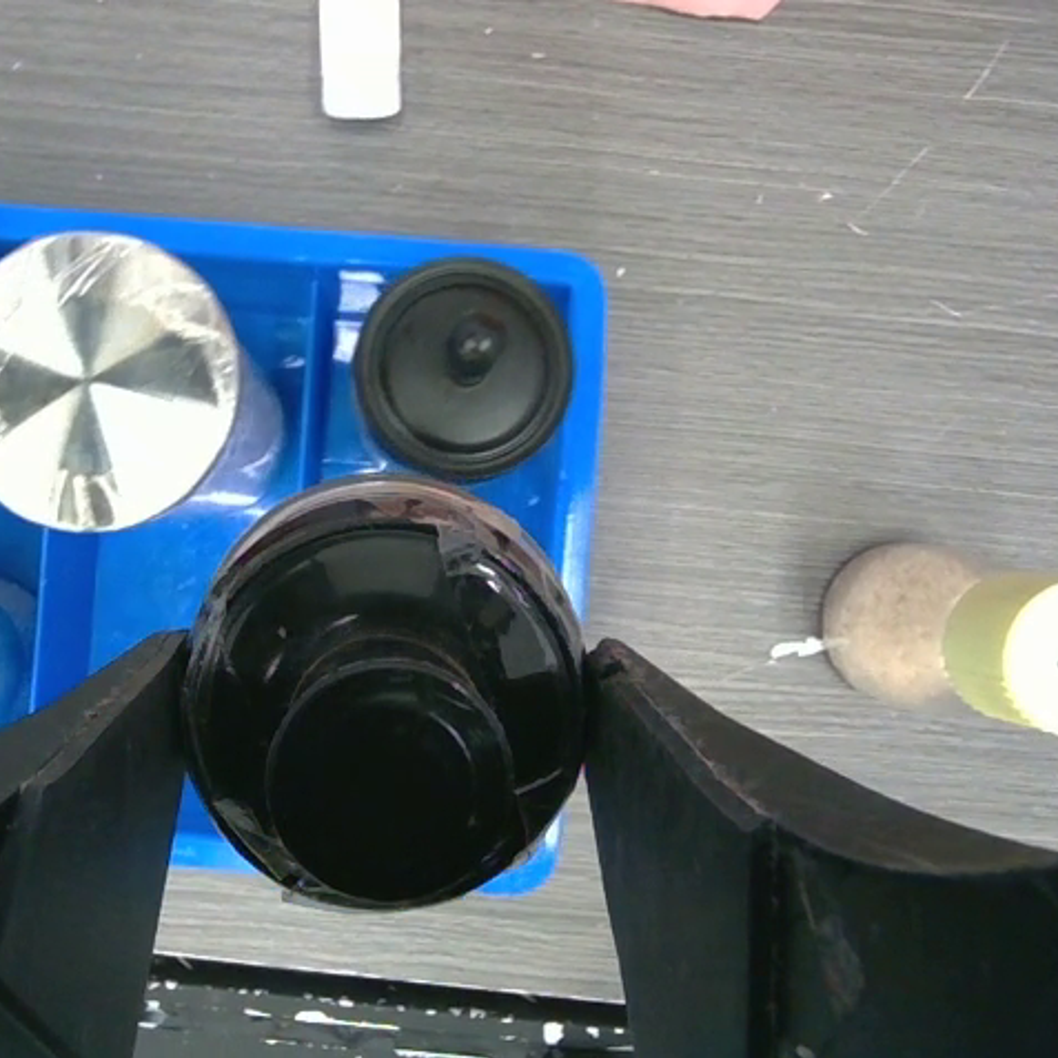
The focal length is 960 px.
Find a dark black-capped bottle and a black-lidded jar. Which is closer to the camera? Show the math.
Dark black-capped bottle: pixel (387, 666), depth ~ 10.7 cm
Black-lidded jar: pixel (462, 369), depth ~ 25.6 cm
Depths: 10.7 < 25.6
Answer: dark black-capped bottle
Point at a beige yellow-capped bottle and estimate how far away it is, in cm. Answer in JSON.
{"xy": [1005, 650], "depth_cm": 27.6}
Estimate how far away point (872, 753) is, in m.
0.383
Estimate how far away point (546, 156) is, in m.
0.377
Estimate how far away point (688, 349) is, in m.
0.379
